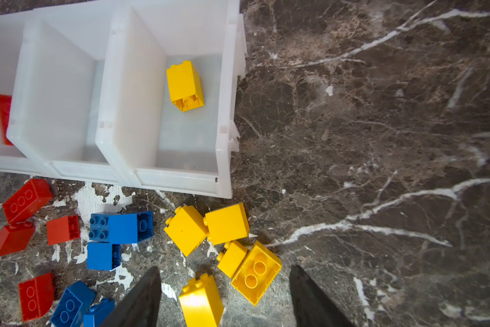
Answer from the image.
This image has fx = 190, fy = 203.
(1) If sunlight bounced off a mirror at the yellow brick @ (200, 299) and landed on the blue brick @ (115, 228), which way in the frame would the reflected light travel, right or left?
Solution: left
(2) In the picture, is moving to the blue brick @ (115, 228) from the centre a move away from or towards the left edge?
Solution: towards
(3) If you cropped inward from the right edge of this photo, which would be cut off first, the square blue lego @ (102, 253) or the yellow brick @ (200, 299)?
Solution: the yellow brick
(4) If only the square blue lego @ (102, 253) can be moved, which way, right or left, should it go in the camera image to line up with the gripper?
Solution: right
